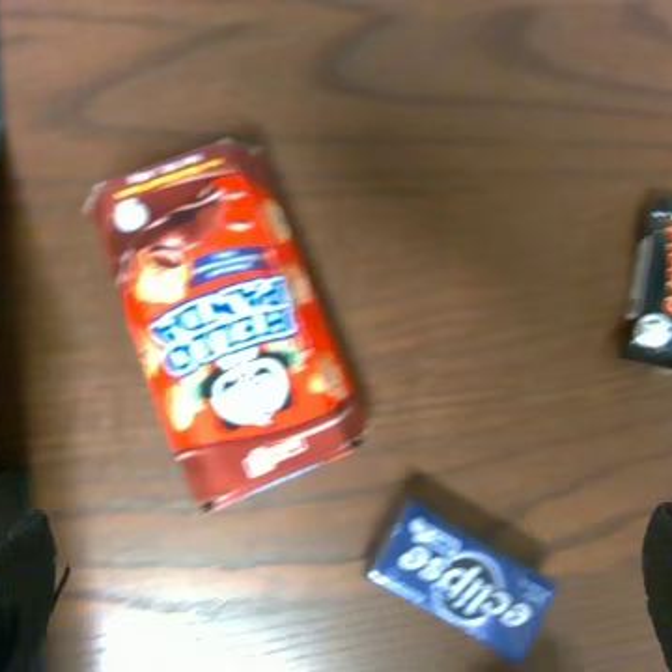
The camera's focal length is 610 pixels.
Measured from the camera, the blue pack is 26.3 centimetres away.
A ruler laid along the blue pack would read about 7.8 centimetres.
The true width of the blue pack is 3.7 centimetres.
